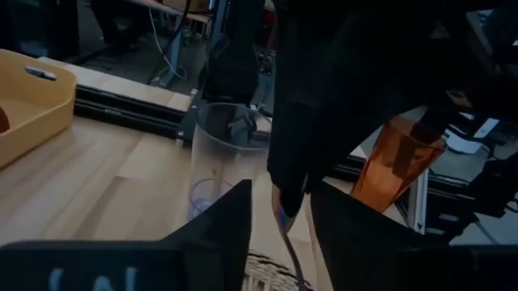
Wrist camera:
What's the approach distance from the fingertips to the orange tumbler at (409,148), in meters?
Still 0.260m.
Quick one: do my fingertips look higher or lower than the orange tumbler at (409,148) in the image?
The fingertips are lower in the image.
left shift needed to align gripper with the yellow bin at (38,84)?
yes
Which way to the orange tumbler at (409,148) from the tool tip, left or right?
Easy: right.
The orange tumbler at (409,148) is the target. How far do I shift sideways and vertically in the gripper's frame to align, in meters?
It's 0.205m to the right and 0.075m down in the gripper's frame.
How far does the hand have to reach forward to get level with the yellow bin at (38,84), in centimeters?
That'd be 29.3cm.
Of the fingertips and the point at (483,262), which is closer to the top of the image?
The fingertips are nearer the top of the image than the point at (483,262).
